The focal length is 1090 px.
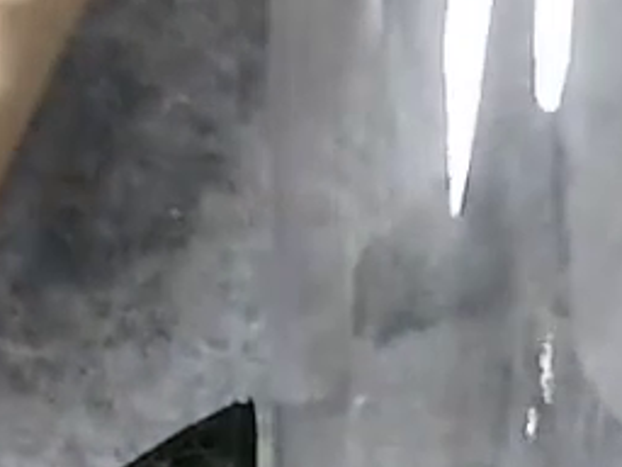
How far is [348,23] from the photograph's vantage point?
11.4 cm

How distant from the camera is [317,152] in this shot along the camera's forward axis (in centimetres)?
12.1

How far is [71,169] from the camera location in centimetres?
12.5

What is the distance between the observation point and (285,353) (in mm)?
127

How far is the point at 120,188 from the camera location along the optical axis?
4.93 inches

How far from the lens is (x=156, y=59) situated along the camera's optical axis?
4.78 inches

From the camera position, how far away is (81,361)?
0.433 feet

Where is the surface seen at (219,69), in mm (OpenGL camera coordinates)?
(-10, 18, -122)

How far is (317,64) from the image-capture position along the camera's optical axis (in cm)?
11.8

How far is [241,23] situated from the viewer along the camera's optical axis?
0.395ft
